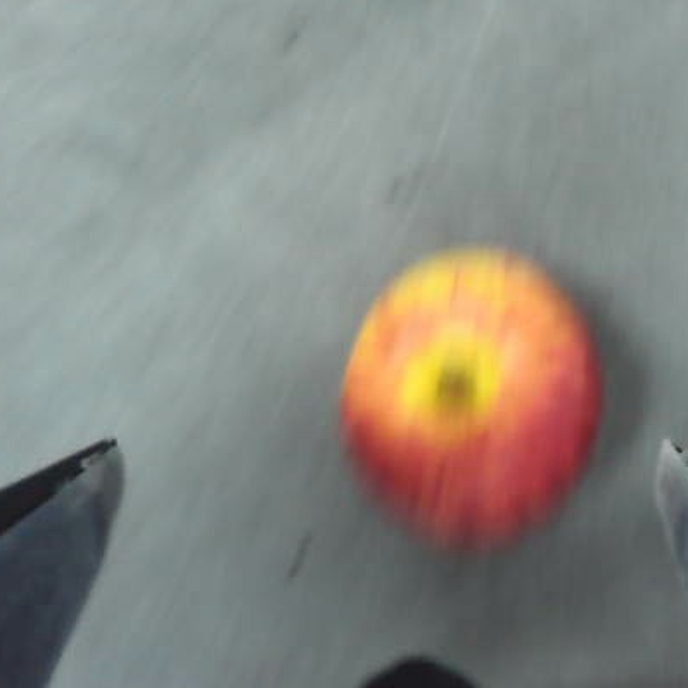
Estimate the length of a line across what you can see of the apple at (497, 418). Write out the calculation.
Physical span ≈ 6.8 cm
Edge pixels: (374, 305), (571, 486)
Span in the image = √((571 - 374)² + (486 - 305)²) = 268 px
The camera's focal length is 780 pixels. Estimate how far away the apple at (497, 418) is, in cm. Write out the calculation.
Depth = focal length × physical span / span in the image = 780 × 6.8 / 268 = 19.8 cm
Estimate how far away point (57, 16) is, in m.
0.304
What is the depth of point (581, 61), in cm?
27.4
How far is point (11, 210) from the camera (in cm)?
28.5
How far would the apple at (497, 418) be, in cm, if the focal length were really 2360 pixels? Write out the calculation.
Depth = focal length × physical span / span in the image = 2360 × 6.8 / 268 = 59.9 cm
